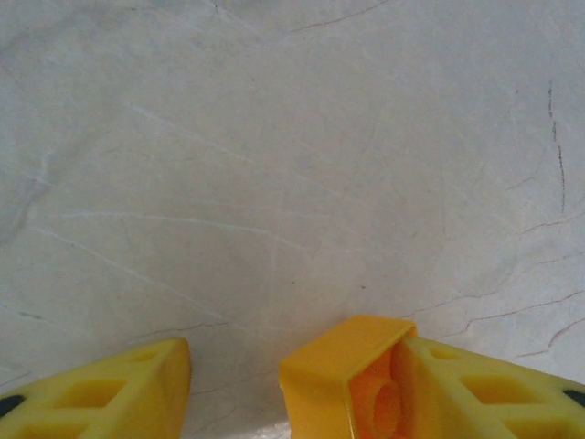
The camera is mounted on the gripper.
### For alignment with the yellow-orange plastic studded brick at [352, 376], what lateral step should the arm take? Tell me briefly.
That's 14 millimeters right.

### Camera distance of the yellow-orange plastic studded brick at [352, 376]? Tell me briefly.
The depth is 80 millimeters.

